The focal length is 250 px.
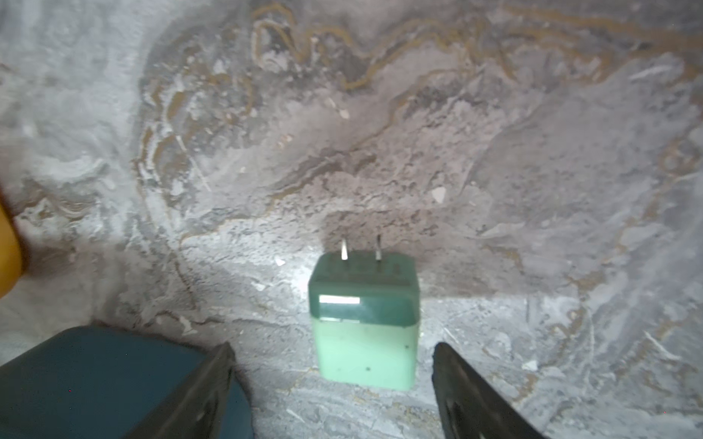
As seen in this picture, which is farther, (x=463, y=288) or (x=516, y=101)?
(x=463, y=288)

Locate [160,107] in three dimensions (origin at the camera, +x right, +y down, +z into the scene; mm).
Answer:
(-84, -46, 106)

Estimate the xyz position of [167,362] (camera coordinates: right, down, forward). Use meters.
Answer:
(-0.104, 0.075, 0.138)

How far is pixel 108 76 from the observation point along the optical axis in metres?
0.104

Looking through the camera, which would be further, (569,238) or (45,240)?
(45,240)

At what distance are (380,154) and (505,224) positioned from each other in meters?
0.054

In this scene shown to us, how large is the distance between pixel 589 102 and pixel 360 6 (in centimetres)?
8.0

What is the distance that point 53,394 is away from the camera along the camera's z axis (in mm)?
113

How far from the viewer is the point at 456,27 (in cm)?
8.3

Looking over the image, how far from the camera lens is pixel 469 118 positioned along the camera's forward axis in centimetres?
9.1

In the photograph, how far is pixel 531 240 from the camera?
0.102 m

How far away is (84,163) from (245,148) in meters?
0.092

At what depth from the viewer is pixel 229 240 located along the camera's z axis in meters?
0.123

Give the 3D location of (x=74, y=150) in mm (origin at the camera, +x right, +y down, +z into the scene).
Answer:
(-141, -33, 119)

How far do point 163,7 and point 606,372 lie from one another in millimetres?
228

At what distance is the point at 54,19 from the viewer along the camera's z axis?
99 millimetres

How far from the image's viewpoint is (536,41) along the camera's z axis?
0.270 feet

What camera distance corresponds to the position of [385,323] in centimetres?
9.5

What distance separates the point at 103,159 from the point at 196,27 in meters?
0.080

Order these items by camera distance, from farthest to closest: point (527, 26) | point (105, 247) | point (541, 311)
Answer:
point (105, 247) > point (541, 311) > point (527, 26)

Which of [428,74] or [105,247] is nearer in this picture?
[428,74]

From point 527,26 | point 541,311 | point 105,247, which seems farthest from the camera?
point 105,247

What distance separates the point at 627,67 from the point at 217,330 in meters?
0.200
